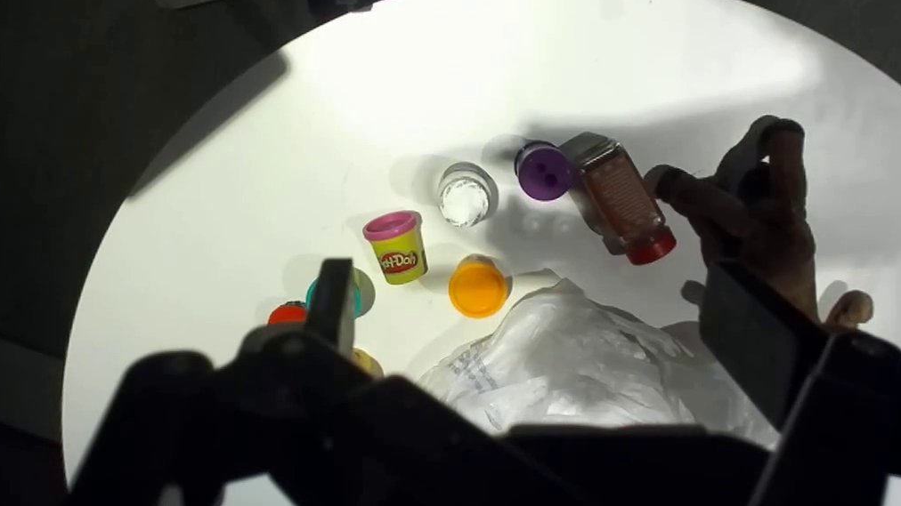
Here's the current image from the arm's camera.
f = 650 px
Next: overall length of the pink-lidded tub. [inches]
About 2.6 in, I think.
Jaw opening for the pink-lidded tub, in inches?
It measures about 1.8 in.
